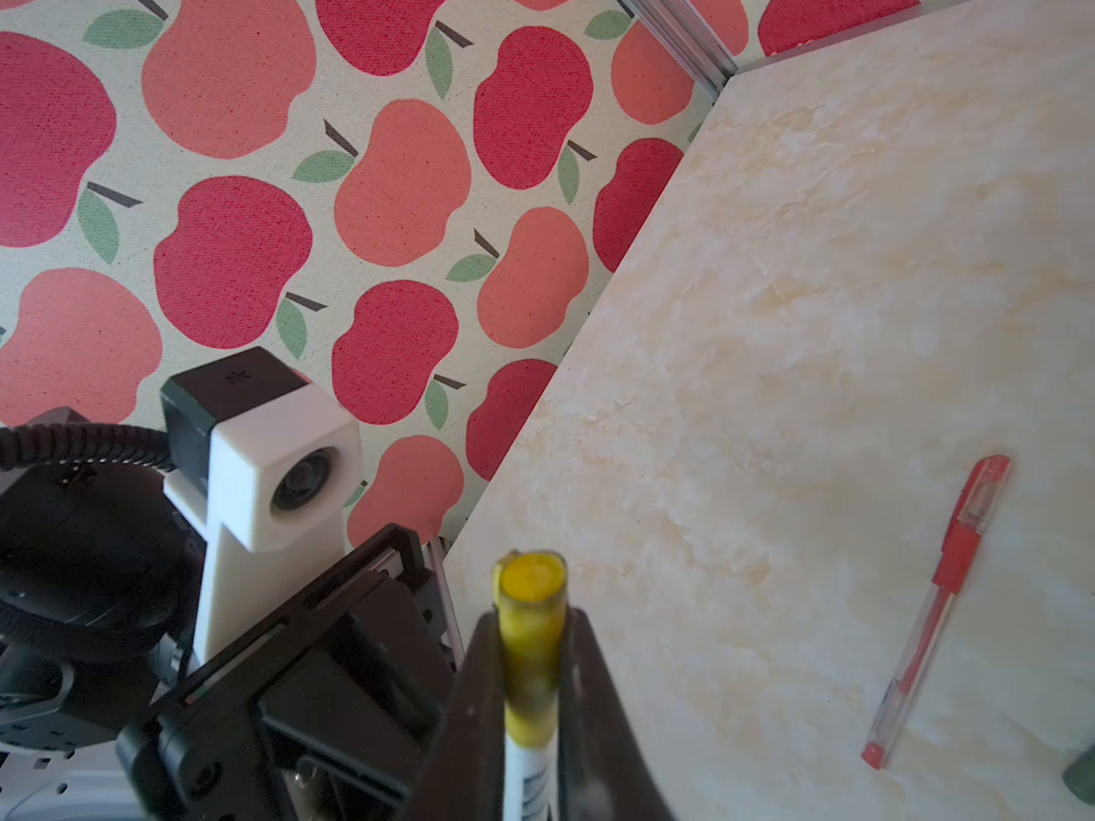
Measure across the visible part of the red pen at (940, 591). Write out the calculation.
Real size ≈ 15.4 cm
Endpoints: (870, 764), (996, 455)
Size in pixels = √((996 - 870)² + (764 - 455)²) = 334 px
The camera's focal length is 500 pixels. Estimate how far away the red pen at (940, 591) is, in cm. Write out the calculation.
Depth = focal length · real size / size in pixels = 500 · 15.4 / 334 = 23.1 cm
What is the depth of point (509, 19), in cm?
60.3
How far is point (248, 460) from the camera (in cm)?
10.4
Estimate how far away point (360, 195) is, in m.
0.590
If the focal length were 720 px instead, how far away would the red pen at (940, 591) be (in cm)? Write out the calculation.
Depth = focal length · real size / size in pixels = 720 · 15.4 / 334 = 33.2 cm
